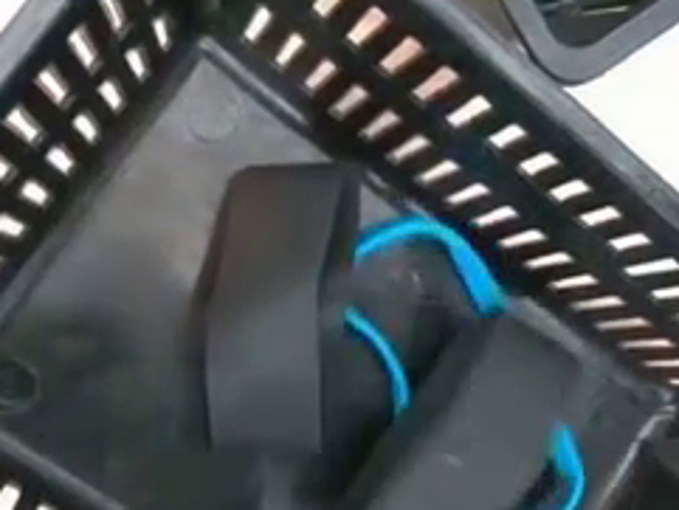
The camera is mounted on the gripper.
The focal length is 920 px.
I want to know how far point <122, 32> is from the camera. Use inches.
5.5 inches
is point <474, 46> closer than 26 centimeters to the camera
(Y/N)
Y
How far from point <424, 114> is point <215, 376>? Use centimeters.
5.7 centimeters
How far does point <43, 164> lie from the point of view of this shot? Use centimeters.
14.8 centimeters
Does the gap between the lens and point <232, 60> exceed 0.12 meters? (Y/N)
Y
